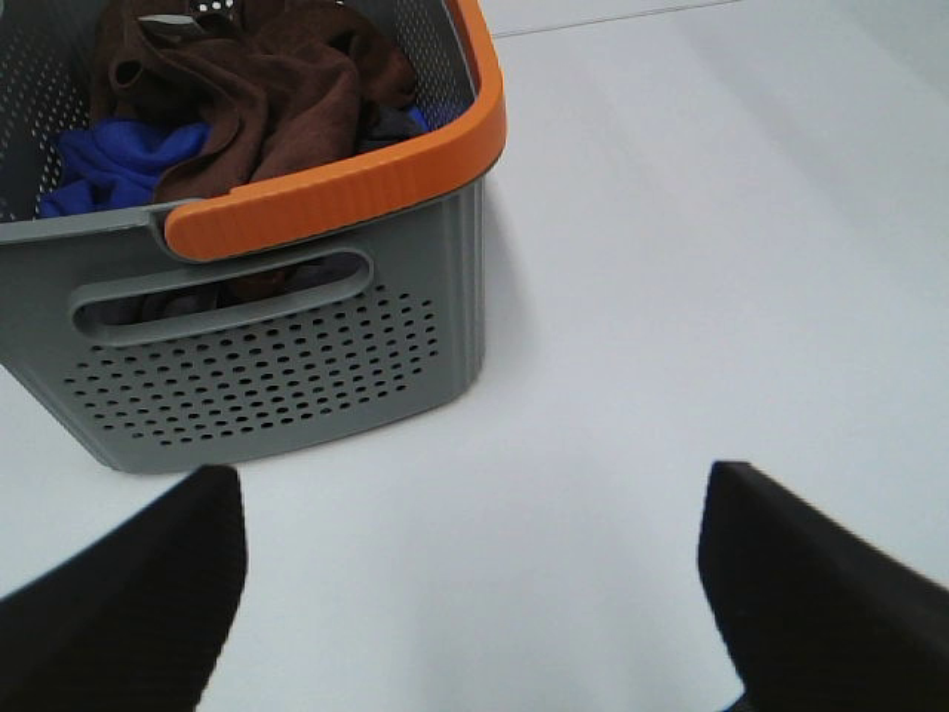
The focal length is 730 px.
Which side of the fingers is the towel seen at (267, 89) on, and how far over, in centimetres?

12.6 centimetres left.

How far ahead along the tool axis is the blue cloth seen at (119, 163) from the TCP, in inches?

14.0 inches.

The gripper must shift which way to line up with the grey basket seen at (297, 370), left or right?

Left.

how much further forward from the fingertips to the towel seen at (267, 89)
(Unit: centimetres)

39.8 centimetres.

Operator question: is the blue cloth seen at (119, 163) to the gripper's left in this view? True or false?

True.

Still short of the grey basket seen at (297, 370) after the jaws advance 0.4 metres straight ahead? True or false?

False.

